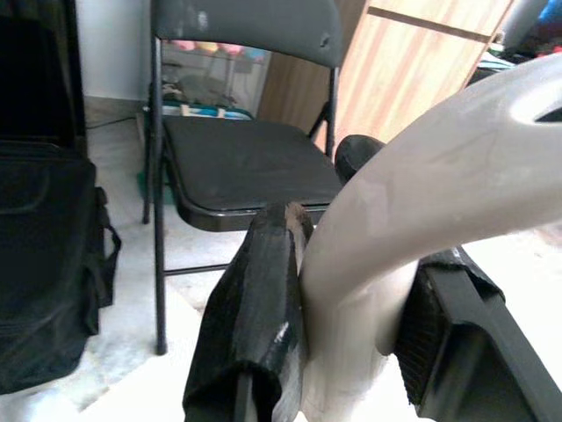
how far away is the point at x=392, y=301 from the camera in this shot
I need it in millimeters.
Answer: 63 mm.
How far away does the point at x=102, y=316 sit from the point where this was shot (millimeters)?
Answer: 809 mm.
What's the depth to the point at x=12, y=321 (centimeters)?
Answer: 52.9 cm.
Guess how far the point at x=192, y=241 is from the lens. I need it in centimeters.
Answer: 103.8 cm.
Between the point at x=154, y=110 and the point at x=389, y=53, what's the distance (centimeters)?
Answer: 69.3 cm.
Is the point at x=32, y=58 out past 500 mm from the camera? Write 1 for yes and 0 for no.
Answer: 1
